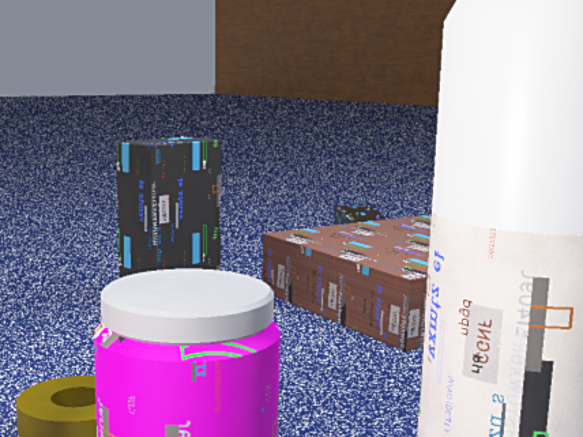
camera depth of pixel (564, 108) (inches): 12.1
more distant: the jar at (187, 410) or the box at (169, 204): box
the box at (169, 204) → pixel (228, 334) length (inches): 13.8
